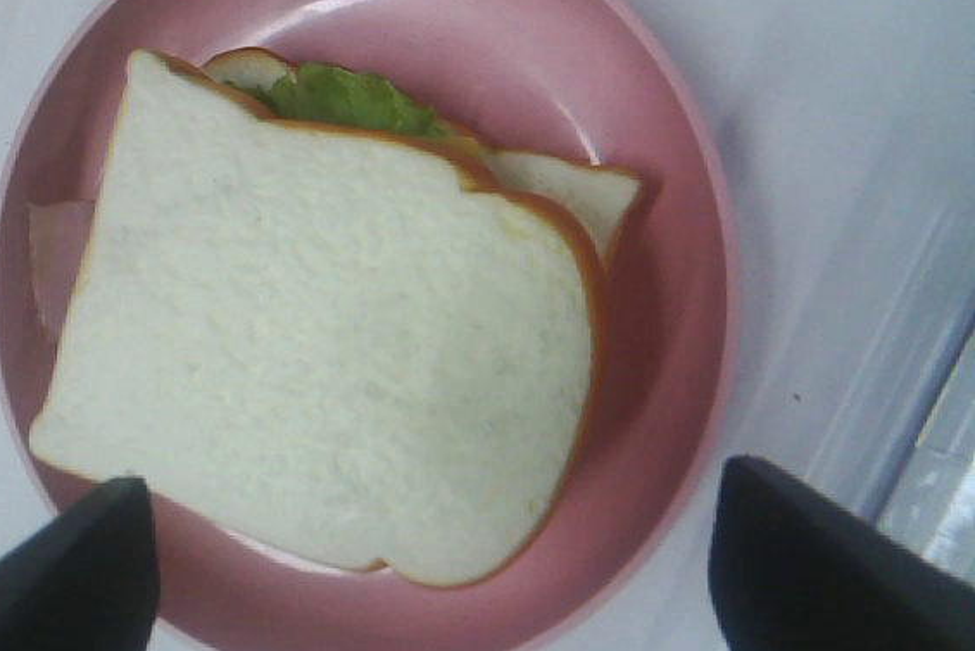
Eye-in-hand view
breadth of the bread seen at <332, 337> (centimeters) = 12.5
